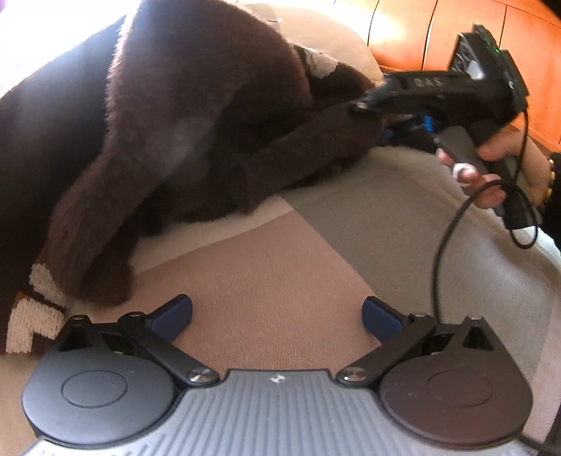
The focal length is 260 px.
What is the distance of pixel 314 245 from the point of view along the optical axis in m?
0.201

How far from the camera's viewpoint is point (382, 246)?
0.656ft

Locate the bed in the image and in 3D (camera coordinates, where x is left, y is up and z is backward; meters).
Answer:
(385, 218), at (-0.099, 0.017, -0.227)

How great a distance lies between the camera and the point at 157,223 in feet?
0.677

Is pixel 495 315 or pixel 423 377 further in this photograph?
pixel 495 315

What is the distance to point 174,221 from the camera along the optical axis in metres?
0.216

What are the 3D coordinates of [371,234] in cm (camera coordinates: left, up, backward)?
(-7.9, 0.2, -21.1)

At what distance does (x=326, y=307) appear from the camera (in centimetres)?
16.1

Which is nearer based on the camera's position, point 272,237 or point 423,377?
point 423,377

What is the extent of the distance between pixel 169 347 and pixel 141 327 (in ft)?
0.060

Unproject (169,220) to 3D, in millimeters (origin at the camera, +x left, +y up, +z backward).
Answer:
(94, 14, -213)

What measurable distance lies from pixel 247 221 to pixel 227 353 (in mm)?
113

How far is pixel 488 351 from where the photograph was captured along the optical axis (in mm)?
56

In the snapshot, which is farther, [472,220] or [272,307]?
[472,220]

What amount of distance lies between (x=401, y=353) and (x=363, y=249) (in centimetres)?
13.5

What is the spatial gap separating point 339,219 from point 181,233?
0.135 m

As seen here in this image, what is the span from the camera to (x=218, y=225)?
8.46 inches

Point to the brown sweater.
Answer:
[182,116]

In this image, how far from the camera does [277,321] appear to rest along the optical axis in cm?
15.4
